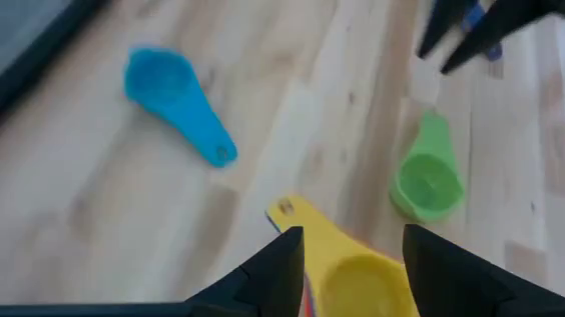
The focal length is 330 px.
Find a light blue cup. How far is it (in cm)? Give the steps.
Position in the image: (161, 80)
Edge pixels: (130, 56), (229, 136)
Size in pixels = √((229 - 130)² + (136 - 56)²) = 127 px
Physical size ≈ 11.9 cm
Depth = focal length × physical size / size in pixels = 330 × 11.9 / 127 = 30.9 cm
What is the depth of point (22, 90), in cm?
31.1
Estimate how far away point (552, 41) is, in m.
0.517
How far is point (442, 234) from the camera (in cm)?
32.9
